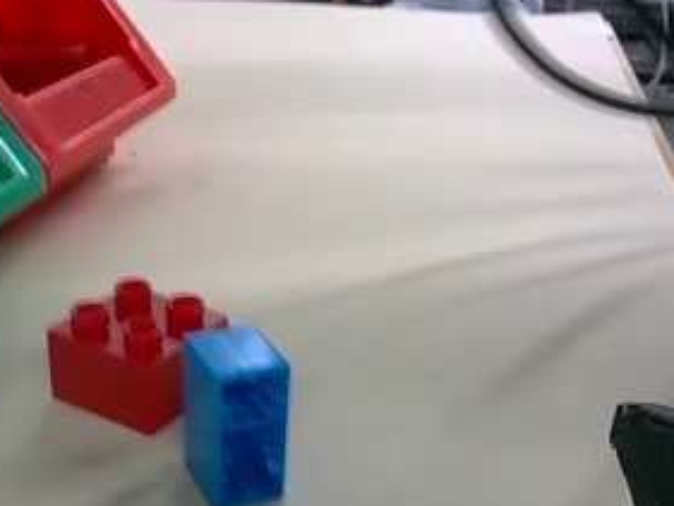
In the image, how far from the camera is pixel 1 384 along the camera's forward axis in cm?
24.0

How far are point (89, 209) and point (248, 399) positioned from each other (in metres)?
0.194

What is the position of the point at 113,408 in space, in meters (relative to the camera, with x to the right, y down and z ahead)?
(-0.055, 0.038, 0.227)

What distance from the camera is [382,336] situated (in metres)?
0.276

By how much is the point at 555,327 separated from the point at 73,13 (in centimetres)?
24.9

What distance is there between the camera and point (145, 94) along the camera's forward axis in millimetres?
396

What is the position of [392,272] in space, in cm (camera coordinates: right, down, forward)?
(1.8, 0.7, 32.0)

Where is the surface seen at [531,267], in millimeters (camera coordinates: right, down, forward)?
(65, 6, 330)

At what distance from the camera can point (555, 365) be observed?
26.8 centimetres

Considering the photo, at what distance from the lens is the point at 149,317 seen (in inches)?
8.97

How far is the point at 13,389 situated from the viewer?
0.238 metres

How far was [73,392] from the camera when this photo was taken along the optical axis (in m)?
0.232

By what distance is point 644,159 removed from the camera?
1.447 ft

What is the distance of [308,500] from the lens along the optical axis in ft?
0.671
